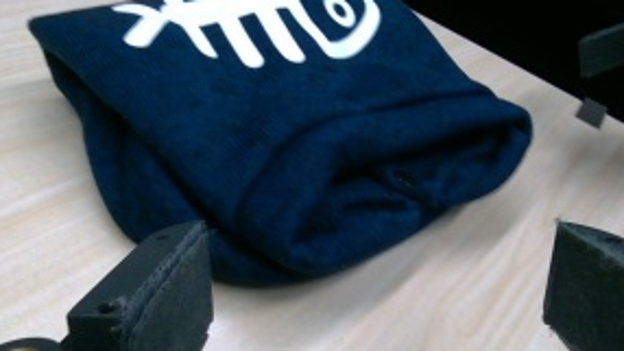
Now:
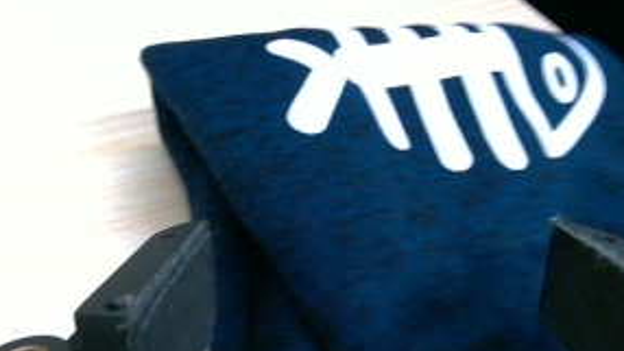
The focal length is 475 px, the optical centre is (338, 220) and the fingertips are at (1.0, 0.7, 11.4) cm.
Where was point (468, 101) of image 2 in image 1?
[261, 27]
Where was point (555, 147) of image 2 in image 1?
[335, 52]
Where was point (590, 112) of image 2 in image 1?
[369, 32]
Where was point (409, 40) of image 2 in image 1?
out of view
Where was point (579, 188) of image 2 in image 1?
[356, 74]
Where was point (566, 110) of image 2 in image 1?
[347, 30]
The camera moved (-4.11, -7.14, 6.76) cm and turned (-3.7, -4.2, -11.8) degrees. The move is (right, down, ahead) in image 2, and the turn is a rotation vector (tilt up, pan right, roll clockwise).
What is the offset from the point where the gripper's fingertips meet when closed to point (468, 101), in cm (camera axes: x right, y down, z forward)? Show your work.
Match in image 1: (261, 27)
Lens distortion: small
Corrected for the turn = (261, 27) rotated by (3.7, 4.2, 11.8) degrees = (339, -17)
Shift in x = 339 - 468 = -129 px
Pixels from centre = 339 - 338 = 1 px
Depth = (focal length * move right - pixels from centre * move ahead) / shift = (475 * (-4.11) - 1 * 6.76) / (-129) = (-1952.25 - 6.76) / (-129) = -1959.01 / (-129) = 15.2 cm
Right of the camera = (x - centre x) * depth / focal length = (468 - 338) * 15.2 / 475 = 4.2 cm
Down from the camera = (y - centre y) * depth / focal length = (101 - 220) * 15.2 / 475 = -3.8 cm
Offset = (right, down, depth) - fingertips = (4.2, -3.8, 15.2) - (1.0, 0.7, 11.4) = (3.2, -4.5, 3.8) cm
Between the fingers? no
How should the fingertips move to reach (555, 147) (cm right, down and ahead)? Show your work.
Match in image 1: (335, 52)
Lens distortion: small
Corrected for the turn = (335, 52) rotated by (3.7, 4.2, 11.8) degrees = (409, 23)
Shift in x = 409 - 555 = -146 px
Pixels from centre = 409 - 338 = 71 px
Depth = (focal length * move right - pixels from centre * move ahead) / shift = (475 * (-4.11) - 71 * 6.76) / (-146) = (-1952.25 - 479.96) / (-146) = -2432.21 / (-146) = 16.7 cm
Right of the camera = (x - centre x) * depth / focal length = (555 - 338) * 16.7 / 475 = 7.6 cm
Down from the camera = (y - centre y) * depth / focal length = (147 - 220) * 16.7 / 475 = -2.6 cm
Offset = (right, down, depth) - fingertips = (7.6, -2.6, 16.7) - (1.0, 0.7, 11.4) = (6.6, -3.3, 5.3) cm
Between the fingers? no
